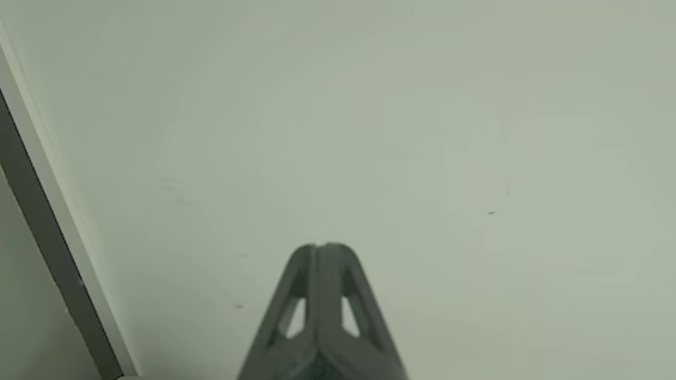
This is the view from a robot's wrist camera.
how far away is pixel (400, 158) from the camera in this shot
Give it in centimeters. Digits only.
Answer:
67.2
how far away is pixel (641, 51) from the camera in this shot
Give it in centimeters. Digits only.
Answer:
59.9
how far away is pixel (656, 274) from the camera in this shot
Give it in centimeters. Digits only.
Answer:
72.0
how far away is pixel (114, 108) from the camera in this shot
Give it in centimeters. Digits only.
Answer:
65.4
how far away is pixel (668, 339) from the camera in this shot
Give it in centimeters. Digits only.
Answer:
76.6
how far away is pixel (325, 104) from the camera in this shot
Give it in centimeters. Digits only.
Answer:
64.6
